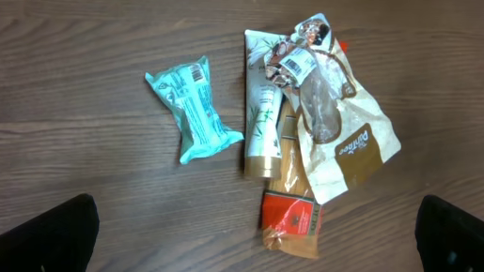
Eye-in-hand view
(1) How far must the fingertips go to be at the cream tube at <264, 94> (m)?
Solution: Approx. 0.308 metres.
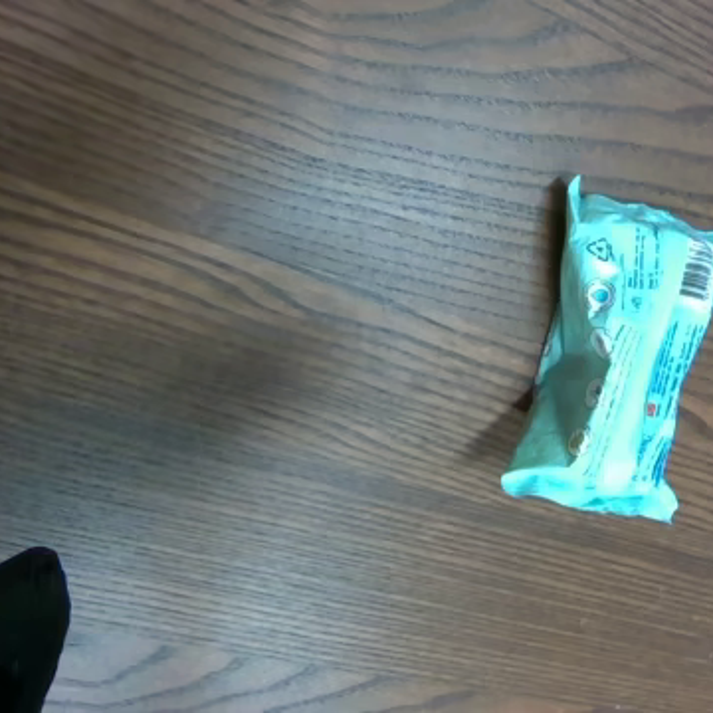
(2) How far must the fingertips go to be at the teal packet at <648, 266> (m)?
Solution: Approx. 0.187 metres.
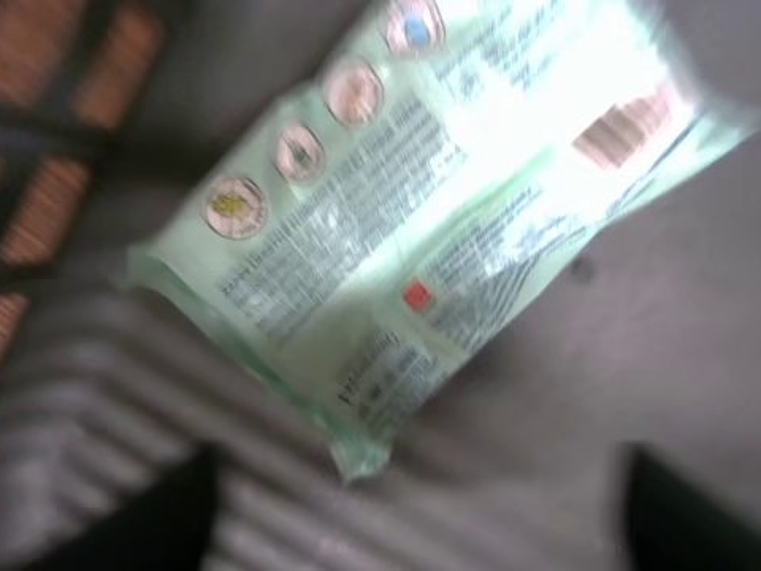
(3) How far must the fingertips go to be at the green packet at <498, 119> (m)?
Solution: Approx. 0.082 metres.
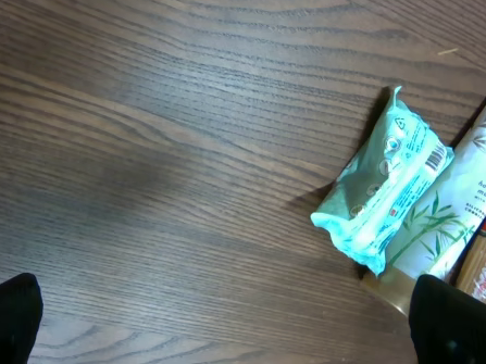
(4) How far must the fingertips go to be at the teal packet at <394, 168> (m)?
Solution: Approx. 0.213 metres.
